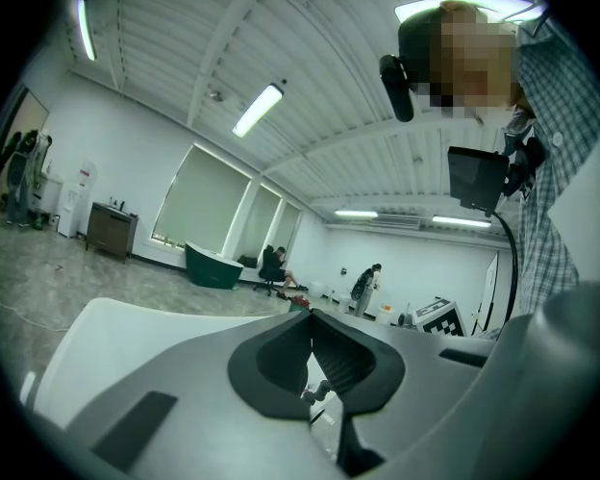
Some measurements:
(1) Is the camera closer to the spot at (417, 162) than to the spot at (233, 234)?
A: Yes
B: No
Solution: A: Yes
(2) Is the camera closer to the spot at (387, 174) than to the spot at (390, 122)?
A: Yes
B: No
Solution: B: No
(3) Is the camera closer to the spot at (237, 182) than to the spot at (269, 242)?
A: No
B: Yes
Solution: B: Yes
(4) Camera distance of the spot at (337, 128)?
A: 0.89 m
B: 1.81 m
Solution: B: 1.81 m
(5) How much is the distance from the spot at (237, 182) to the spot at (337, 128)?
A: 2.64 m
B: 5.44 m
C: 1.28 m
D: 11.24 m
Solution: A: 2.64 m
